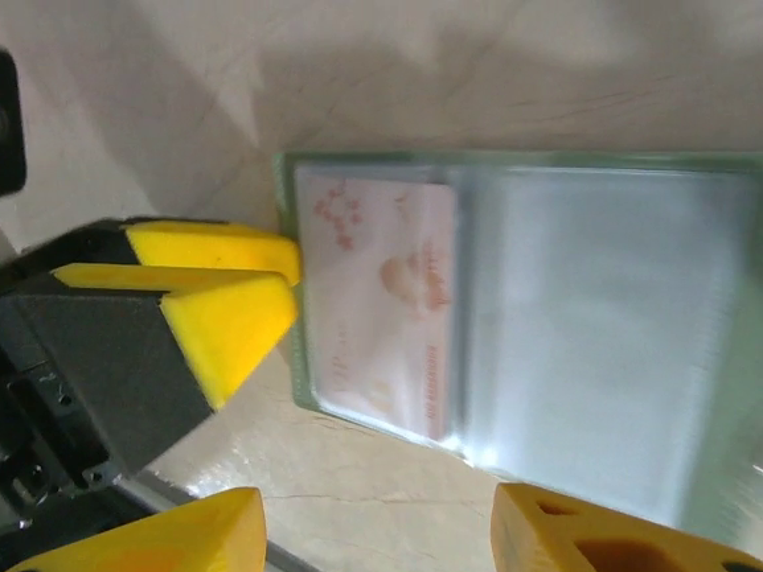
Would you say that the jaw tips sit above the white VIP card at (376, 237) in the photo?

no

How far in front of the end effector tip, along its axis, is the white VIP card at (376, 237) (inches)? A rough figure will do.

4 inches

